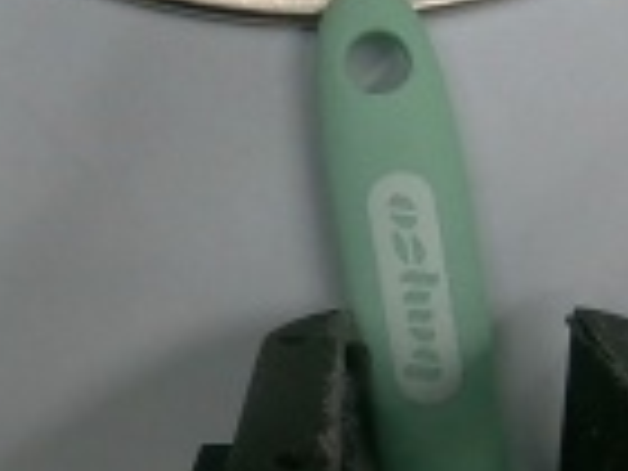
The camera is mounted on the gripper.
Along the viewing direction, how far away is the point at x=491, y=311, in cm? Answer: approximately 11.3 centimetres
Could you estimate how far the point at x=509, y=136 is from the camera, in cm? Answer: approximately 11.5 centimetres
How far from the camera would you say the point at x=307, y=29 is, in cm? Answer: approximately 11.6 centimetres
Depth to the point at x=477, y=455, please. Use cm. Answer: approximately 10.2 centimetres
